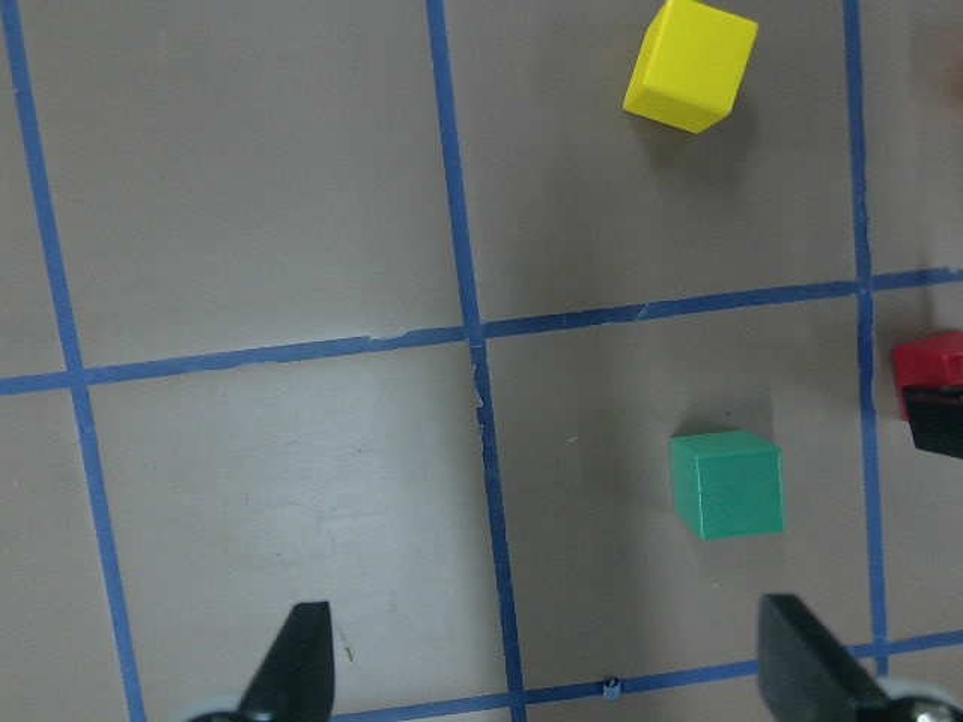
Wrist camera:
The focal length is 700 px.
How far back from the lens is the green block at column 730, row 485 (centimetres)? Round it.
39

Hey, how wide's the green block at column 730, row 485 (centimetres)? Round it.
6

